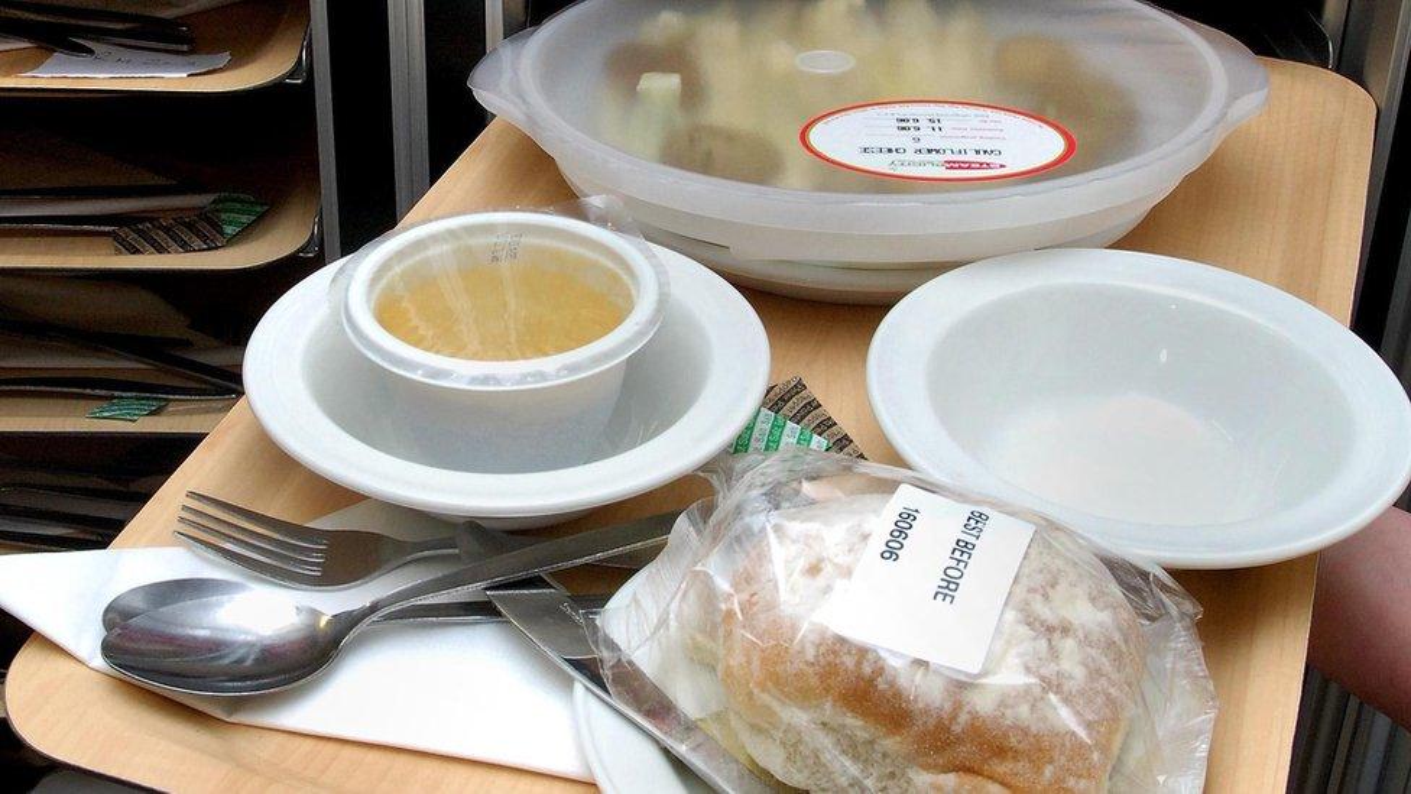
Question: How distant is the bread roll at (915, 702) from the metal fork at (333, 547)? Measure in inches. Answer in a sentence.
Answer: Measured in 3D, the distance from the metal fork at (333, 547) to the bread roll at (915, 702) is 7.1in.

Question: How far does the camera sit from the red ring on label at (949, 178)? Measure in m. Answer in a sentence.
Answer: The red ring on label at (949, 178) lies at roughly 0.708m from the camera.

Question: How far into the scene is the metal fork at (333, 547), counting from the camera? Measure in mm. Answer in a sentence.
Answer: The metal fork at (333, 547) appears at a camera distance of 572mm.

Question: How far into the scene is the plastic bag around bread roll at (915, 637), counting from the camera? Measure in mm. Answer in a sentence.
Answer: The range from the camera to the plastic bag around bread roll at (915, 637) is 490mm.

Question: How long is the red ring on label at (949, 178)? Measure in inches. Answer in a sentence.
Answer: The object referred to as the red ring on label at (949, 178) is roughly 4.0in long.

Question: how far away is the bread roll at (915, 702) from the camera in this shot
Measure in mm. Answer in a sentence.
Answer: Measured from the camera, the bread roll at (915, 702) is 484mm away.

